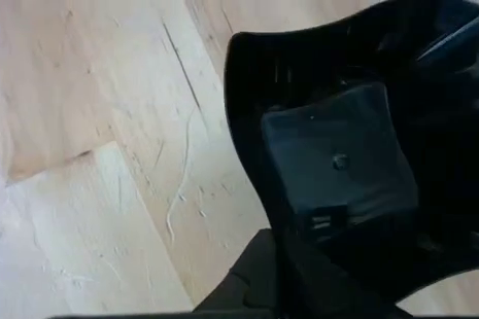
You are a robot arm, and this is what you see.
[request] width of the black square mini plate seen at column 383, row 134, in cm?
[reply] 4.9 cm
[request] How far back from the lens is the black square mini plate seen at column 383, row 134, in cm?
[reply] 13.2 cm
